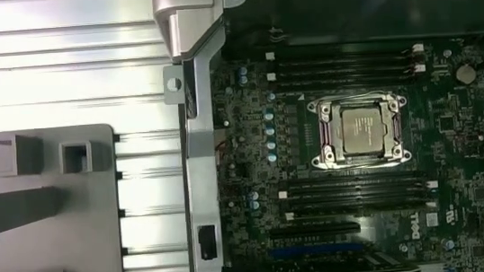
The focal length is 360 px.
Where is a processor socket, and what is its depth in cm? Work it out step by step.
Position in the image: (360, 125)
Edges: (321, 134), (400, 127)
Apparent size = sqrt((400 - 321)^2 + (134 - 127)^2) = 79 px
Physical size: about 8.1 cm
Depth = focal length * physical size / apparent size = 360 * 8.1 / 79 = 36.9 cm
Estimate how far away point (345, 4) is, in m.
0.258
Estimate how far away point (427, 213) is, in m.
0.359
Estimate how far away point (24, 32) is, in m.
0.377
